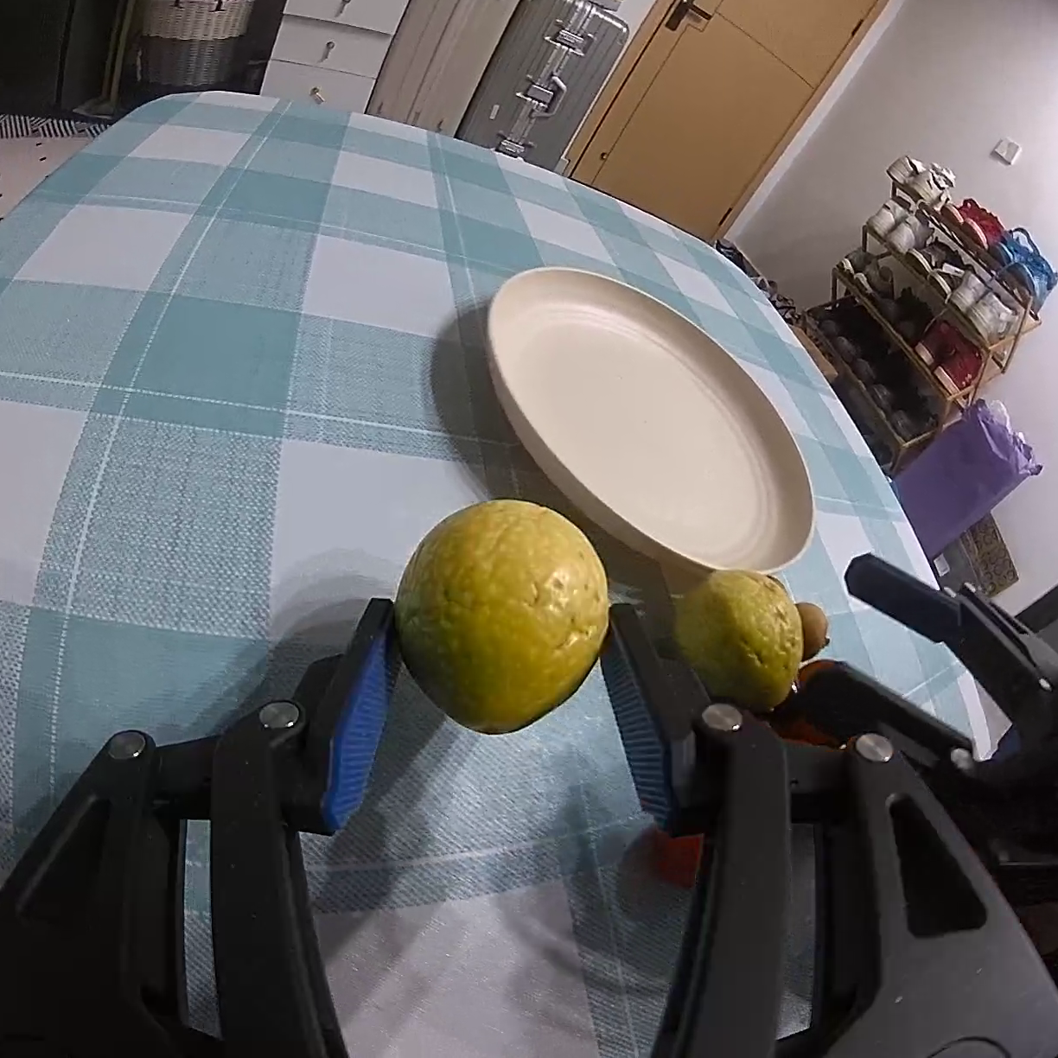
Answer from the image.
The estimated width of the yellow-green fruit at pixel column 503, row 591 is 1.9in.
Relative to the camera, the cream plate at pixel column 623, row 400 sits at a depth of 10.6in.
